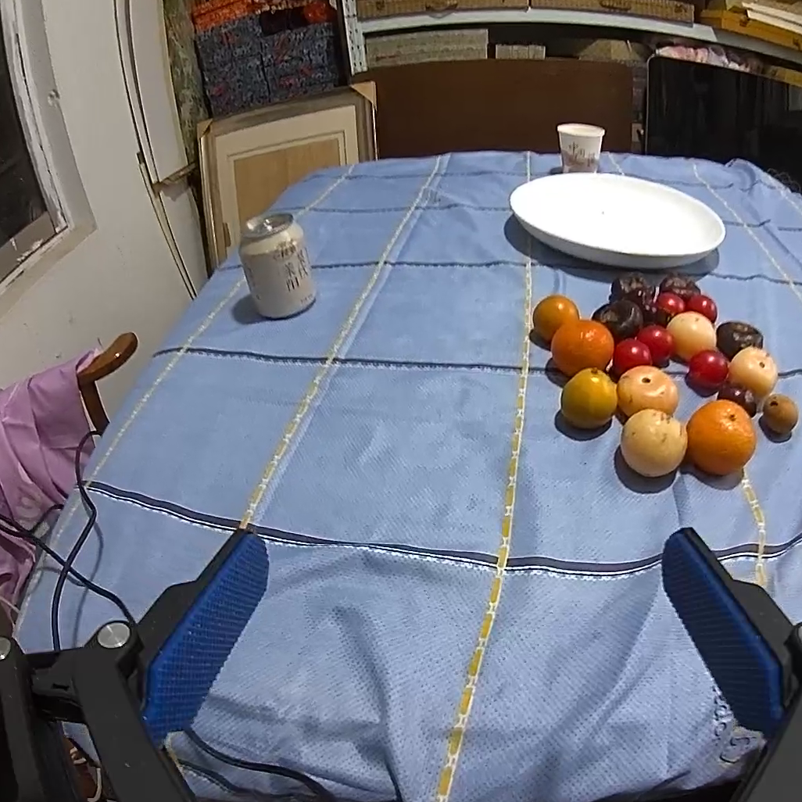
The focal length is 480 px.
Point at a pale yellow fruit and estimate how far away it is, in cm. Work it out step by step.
Location: (655, 440)
Edge pixels: (637, 473), (667, 414)
Apparent size = sqrt((667 - 637)^2 + (473 - 414)^2) = 66 px
Physical size: about 3.8 cm
Depth = focal length * physical size / apparent size = 480 * 3.8 / 66 = 27.6 cm
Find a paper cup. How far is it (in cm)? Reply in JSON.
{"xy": [577, 141], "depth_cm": 62.6}
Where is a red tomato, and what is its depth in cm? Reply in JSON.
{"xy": [655, 338], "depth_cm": 34.4}
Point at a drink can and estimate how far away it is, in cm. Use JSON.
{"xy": [273, 239], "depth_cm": 38.7}
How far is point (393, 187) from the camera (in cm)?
69.0
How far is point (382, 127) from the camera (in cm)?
134.2
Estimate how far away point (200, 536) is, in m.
0.26
